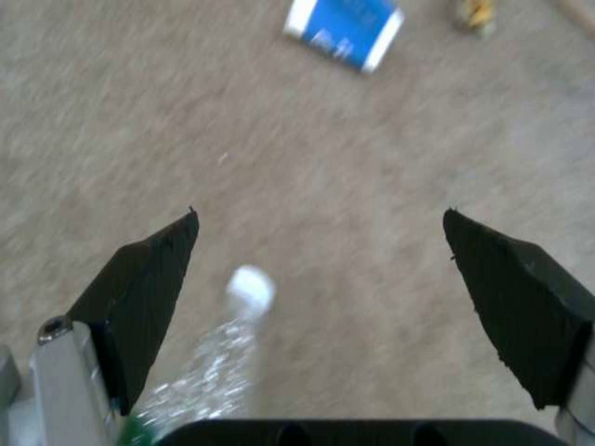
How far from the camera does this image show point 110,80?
1.069 ft

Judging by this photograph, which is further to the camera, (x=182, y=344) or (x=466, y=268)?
(x=182, y=344)

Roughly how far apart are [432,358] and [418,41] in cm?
32.7

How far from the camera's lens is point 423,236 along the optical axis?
0.291 meters

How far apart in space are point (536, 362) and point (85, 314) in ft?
0.380

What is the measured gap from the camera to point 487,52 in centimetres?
42.4

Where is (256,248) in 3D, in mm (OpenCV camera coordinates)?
(-36, 18, 267)

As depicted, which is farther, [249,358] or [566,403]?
[249,358]

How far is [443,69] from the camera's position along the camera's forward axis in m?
0.397

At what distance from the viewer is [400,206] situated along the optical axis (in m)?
0.302

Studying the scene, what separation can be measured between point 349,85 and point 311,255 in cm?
18.1

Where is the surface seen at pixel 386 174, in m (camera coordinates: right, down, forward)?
(0.094, -0.037, 0.316)

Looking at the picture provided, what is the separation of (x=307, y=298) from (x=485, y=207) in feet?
0.682

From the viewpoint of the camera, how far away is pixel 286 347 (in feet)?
0.774

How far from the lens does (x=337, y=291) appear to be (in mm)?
259

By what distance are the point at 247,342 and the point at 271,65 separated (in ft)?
0.812

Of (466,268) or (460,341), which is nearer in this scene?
(466,268)

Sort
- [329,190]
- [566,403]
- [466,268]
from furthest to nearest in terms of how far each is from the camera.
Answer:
[329,190], [466,268], [566,403]

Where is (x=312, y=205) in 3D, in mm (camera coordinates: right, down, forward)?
(15, -12, 291)

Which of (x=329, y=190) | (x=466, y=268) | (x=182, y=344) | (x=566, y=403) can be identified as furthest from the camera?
(x=329, y=190)

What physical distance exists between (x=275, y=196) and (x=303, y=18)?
18.0 cm

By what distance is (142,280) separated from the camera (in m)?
0.083

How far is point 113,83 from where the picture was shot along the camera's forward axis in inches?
12.76
